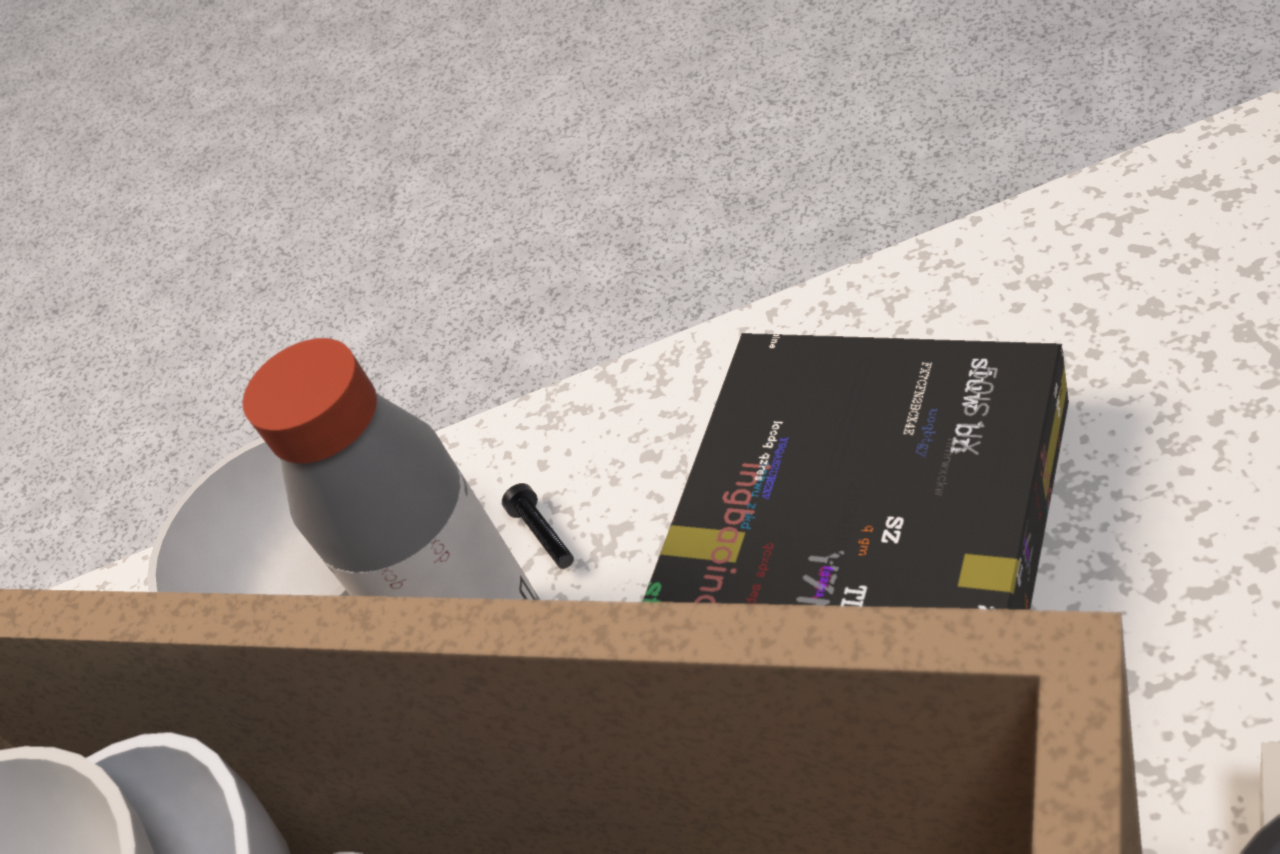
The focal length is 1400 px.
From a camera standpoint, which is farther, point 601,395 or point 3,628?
point 601,395

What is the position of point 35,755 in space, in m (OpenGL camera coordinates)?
(-0.133, -0.072, -0.307)

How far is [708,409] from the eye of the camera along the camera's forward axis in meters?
0.469

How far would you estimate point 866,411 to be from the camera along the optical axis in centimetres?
41.1

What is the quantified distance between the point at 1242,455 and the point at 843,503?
0.375 feet

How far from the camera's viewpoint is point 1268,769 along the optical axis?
31.1 centimetres

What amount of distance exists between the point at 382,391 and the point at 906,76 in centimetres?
78.9

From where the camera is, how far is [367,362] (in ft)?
5.826

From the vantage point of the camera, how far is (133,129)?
235.6cm

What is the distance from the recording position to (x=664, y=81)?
6.504ft

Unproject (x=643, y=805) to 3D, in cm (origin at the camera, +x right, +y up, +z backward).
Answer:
(0.1, -8.6, -32.0)

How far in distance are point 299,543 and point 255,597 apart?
0.176 metres

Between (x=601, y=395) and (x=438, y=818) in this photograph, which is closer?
(x=438, y=818)

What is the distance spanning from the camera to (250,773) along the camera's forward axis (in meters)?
0.357

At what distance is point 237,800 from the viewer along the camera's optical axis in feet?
0.902

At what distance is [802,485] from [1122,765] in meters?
0.176

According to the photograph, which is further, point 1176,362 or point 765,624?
point 1176,362
